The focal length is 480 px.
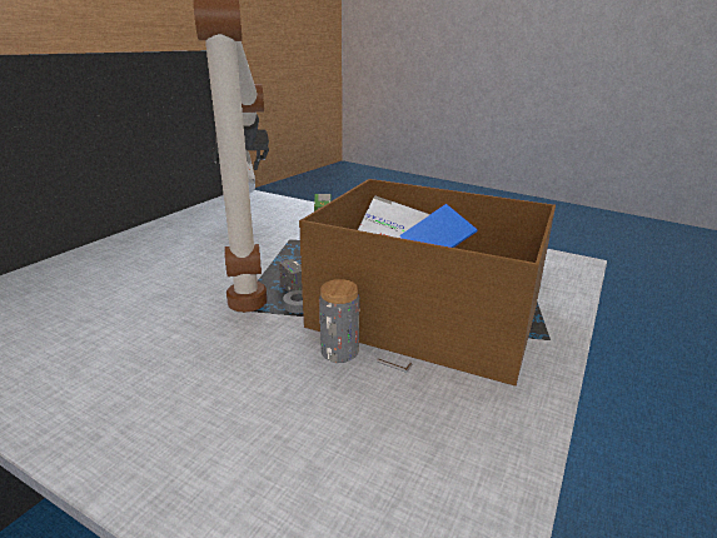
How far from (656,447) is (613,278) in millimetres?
1244

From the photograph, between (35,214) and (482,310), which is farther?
(35,214)

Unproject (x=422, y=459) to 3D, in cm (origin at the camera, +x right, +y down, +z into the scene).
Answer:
(8.6, 25.6, 64.8)

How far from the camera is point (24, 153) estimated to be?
3.591ft

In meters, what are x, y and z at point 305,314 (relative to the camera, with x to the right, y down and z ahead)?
(-0.100, 0.087, 0.915)

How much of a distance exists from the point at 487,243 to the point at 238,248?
513mm

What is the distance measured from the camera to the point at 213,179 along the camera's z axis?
1.611 metres

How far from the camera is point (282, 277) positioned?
1063 millimetres

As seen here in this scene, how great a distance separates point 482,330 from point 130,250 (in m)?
0.930

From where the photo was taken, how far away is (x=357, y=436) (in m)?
0.685

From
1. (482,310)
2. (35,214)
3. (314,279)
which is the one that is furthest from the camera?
(35,214)

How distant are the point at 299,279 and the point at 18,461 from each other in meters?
0.548

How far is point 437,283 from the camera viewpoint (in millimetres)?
766

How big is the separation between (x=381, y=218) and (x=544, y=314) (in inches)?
15.44

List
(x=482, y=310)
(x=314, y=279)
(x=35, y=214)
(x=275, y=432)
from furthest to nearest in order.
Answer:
(x=35, y=214), (x=314, y=279), (x=482, y=310), (x=275, y=432)

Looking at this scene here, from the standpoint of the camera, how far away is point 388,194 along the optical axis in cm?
106.6

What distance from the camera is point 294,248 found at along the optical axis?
1.267 meters

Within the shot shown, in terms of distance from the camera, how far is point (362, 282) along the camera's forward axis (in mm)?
828

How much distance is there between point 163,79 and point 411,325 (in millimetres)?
1050

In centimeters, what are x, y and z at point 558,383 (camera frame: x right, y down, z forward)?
(33.0, 18.9, 78.8)

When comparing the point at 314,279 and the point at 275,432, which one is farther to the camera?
the point at 314,279

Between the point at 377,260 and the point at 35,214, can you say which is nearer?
the point at 377,260

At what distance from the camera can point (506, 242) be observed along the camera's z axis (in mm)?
994
